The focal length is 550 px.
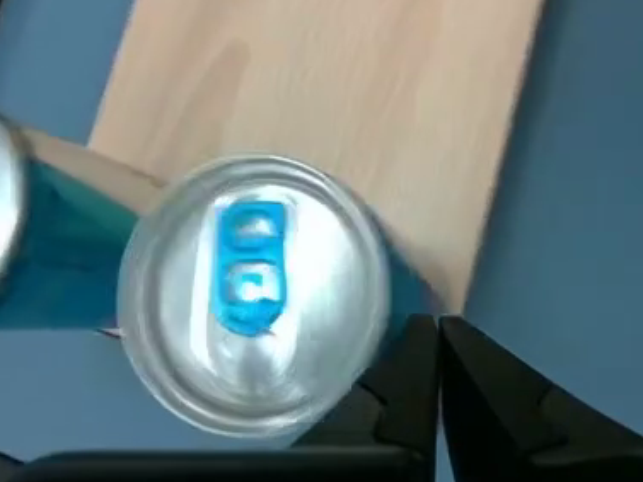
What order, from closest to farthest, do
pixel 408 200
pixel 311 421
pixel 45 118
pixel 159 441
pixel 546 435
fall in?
pixel 546 435, pixel 311 421, pixel 408 200, pixel 159 441, pixel 45 118

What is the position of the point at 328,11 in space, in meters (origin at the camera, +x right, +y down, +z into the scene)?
(0.004, -0.106, 0.255)

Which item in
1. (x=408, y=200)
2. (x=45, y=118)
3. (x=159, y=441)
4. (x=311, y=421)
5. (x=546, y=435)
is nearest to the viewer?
(x=546, y=435)

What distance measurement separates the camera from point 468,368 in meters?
0.08

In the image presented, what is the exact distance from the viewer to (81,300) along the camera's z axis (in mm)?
145

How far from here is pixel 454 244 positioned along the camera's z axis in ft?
0.73

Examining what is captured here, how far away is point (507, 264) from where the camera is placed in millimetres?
255

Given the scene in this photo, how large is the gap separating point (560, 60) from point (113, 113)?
220 millimetres

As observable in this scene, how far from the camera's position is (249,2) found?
0.877 ft

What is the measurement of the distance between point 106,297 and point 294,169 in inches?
3.01

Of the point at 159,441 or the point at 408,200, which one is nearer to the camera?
the point at 408,200

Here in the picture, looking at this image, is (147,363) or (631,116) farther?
(631,116)

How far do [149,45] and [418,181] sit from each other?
151 millimetres

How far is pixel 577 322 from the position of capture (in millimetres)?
242

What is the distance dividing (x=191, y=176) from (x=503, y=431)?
0.237 ft

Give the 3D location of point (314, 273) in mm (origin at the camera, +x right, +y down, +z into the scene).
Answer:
(-1, 6, 98)

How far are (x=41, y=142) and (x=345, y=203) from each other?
3.29 inches

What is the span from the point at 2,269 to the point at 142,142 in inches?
6.30

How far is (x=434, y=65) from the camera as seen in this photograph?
23.6 cm

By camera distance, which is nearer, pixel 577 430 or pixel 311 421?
pixel 577 430

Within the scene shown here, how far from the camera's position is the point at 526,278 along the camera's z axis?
0.25 meters

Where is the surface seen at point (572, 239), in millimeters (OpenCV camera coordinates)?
(118, -1, 249)

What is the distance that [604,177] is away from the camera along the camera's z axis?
24.8cm
